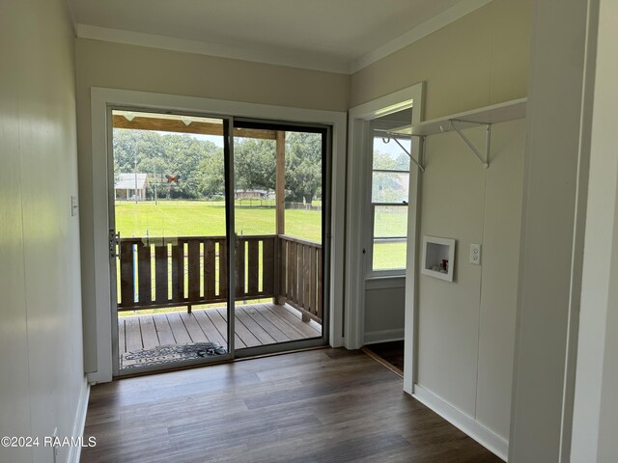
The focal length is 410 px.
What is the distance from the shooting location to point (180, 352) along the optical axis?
347 cm

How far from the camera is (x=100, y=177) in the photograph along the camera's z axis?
3.02 meters

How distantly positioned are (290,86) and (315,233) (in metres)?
1.34

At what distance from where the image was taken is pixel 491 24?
2.34 meters

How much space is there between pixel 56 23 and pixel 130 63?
998 mm

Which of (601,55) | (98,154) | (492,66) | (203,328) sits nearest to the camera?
(601,55)

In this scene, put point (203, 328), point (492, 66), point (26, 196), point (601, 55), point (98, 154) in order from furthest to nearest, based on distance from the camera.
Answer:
point (203, 328) → point (98, 154) → point (492, 66) → point (26, 196) → point (601, 55)

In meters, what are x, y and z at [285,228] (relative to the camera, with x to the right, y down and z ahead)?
(-0.21, -0.03, 3.72)

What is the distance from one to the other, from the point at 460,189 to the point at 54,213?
2212mm

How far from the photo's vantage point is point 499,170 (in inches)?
90.3

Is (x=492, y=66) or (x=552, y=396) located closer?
(x=552, y=396)

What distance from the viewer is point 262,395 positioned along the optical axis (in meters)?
2.94

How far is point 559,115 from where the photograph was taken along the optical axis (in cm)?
93

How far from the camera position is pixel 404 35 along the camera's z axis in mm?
3021

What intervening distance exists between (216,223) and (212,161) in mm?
512

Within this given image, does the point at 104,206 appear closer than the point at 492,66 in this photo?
No

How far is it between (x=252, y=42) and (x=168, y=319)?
2.35 m

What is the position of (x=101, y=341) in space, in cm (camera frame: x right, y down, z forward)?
(-156, 83, 312)

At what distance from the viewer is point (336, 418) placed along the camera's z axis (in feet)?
8.76

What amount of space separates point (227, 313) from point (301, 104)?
1.92m

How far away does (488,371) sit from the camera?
94.7 inches

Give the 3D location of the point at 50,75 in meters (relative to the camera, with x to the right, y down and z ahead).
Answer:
(-1.15, -0.70, 1.85)

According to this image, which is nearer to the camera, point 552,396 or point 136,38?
point 552,396
